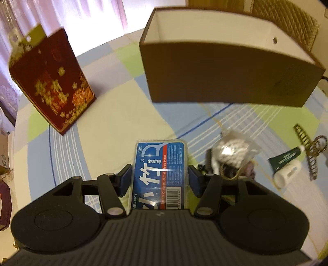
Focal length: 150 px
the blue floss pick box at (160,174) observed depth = 13.8 centimeters
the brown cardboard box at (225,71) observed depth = 19.7 centimeters
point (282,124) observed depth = 21.9 centimeters
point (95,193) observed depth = 9.1 centimeters
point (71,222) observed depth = 4.6 centimeters
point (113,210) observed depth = 6.1 centimeters
